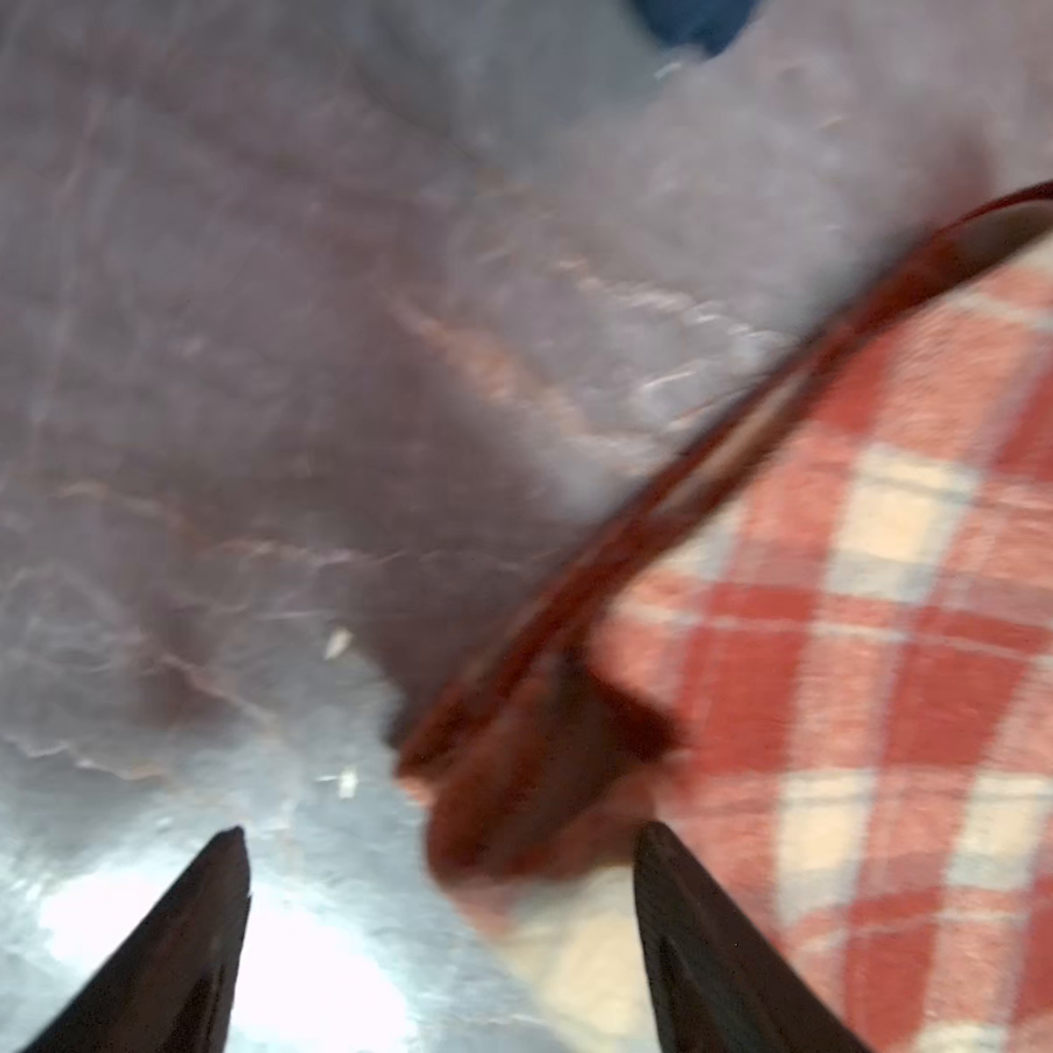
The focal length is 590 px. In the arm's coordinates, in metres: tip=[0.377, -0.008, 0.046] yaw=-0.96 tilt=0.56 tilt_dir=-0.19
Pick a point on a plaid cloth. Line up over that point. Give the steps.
Plaid cloth: pixel (865, 645)
Where the gripper would land: (364, 758)
Gap right in the picture ≈ 0.154 m
Gap up in the picture ≈ 0.007 m
Picture right, in the arm's axes = (cos(yaw), sin(yaw)) = (cos(-0.96), sin(-0.96)) = (0.574, -0.819)
Picture up, in the arm's axes = (-sin(yaw), cos(yaw)) = (0.819, 0.574)
Move = gap right * picture right + gap up * picture up = 0.154 * (0.574, -0.819) + 0.007 * (0.819, 0.574) = (0.094, -0.122) m
Target = tip + move = (0.377, -0.008) + (0.094, -0.122) = (0.471, -0.130) m
Distance to move = sqrt(0.094^2 + (-0.122)^2) = 0.154 m
Lined up before the move (within 0.02 m)? 0.154 >= 0.02, so no
